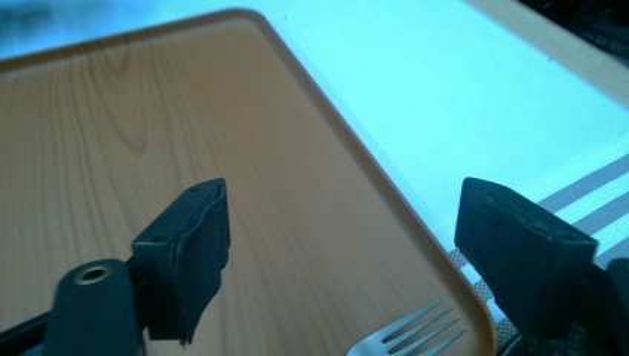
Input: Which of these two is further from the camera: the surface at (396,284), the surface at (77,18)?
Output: surface at (77,18)
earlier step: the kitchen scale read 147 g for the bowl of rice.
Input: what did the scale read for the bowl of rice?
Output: 147 g
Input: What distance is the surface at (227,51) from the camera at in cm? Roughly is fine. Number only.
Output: 32
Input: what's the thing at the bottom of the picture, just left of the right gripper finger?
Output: a fork
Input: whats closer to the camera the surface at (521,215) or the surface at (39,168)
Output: surface at (521,215)
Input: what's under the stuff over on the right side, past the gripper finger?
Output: there's a striped cloth or mat with grey and white bands there.
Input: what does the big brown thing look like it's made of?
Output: it has a wood grain look, so it seems to be wood or a wood-look material.
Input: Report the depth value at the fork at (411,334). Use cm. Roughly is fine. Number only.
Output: 17
